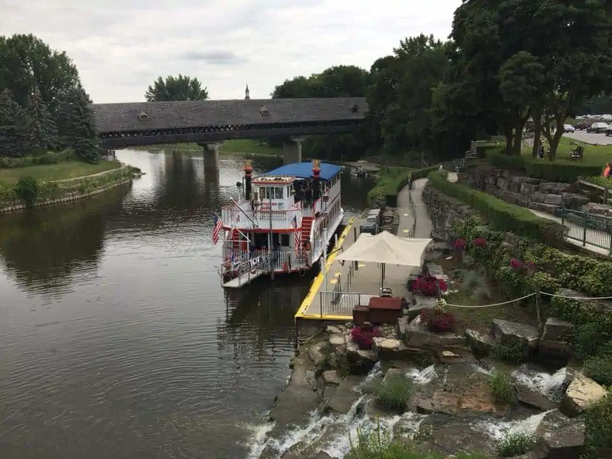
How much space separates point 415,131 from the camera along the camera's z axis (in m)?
73.8

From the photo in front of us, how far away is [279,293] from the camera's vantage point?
27.4 metres

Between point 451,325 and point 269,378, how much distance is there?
654 centimetres

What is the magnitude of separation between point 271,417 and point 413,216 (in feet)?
84.4

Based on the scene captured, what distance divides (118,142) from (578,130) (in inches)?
2359

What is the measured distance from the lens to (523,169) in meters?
31.4

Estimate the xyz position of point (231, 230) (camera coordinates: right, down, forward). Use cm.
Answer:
(-394, 5, 2853)

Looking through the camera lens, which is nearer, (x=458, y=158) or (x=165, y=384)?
(x=165, y=384)

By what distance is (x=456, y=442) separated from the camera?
1218 cm

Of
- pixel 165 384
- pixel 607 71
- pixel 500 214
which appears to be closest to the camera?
pixel 165 384

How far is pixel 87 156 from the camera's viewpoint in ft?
241

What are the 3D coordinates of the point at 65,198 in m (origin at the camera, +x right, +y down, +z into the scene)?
(-25.49, -3.28, 57.47)

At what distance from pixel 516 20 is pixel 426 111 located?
28.2 m

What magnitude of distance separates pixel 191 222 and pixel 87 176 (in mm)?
25575

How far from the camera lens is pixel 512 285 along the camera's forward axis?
18.4 meters

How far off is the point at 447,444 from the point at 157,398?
960 cm

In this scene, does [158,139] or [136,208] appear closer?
[136,208]

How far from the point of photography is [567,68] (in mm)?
26672

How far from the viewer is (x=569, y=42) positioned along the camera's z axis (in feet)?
90.4

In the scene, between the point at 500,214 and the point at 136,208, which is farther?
the point at 136,208

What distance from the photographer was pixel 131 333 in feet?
73.1

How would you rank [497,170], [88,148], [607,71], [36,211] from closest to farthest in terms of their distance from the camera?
[607,71]
[497,170]
[36,211]
[88,148]

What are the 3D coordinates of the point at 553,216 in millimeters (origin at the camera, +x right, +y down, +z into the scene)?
(10857, -573, 23781)
